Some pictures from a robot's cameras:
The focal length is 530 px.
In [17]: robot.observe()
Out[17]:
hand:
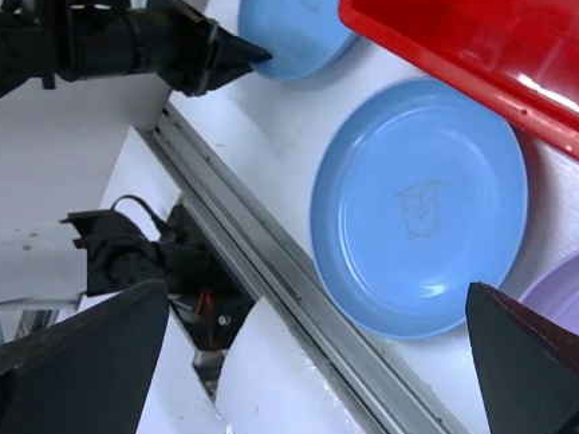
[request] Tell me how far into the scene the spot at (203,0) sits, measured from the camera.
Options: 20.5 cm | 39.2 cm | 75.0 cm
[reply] 75.0 cm
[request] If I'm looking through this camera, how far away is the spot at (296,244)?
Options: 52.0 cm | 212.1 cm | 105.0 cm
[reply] 52.0 cm
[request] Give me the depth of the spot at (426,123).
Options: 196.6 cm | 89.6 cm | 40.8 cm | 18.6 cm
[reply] 40.8 cm
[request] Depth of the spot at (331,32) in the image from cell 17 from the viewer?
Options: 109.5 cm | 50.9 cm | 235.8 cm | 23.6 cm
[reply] 50.9 cm
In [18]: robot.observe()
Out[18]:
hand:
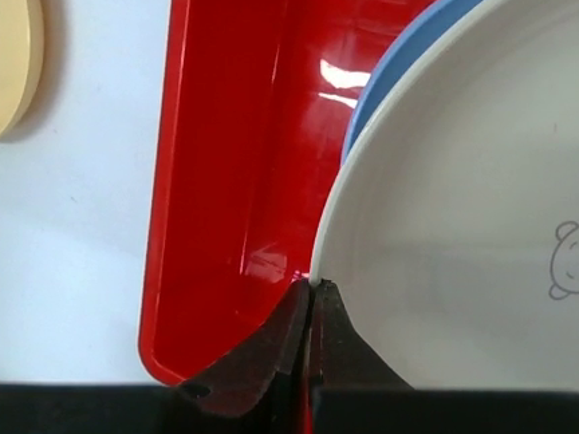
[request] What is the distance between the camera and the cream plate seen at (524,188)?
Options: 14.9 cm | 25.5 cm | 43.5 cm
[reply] 14.9 cm
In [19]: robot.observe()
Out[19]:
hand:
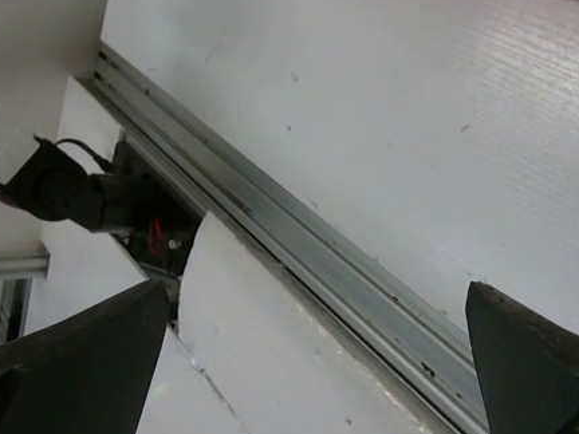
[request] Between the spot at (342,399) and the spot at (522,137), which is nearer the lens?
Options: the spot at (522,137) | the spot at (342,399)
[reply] the spot at (522,137)
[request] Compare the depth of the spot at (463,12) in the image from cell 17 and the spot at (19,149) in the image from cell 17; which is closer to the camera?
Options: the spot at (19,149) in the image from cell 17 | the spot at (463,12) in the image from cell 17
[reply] the spot at (463,12) in the image from cell 17
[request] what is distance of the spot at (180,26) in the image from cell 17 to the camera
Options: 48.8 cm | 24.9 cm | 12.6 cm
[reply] 48.8 cm
